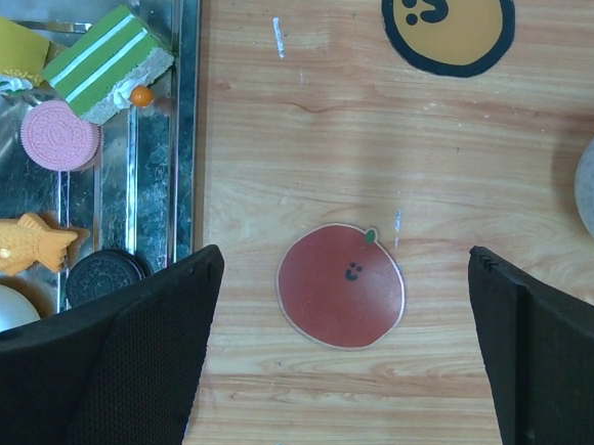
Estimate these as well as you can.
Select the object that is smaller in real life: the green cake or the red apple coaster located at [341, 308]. green cake
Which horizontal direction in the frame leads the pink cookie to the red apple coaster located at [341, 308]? right
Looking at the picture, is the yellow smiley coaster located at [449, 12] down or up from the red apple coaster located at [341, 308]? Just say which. up
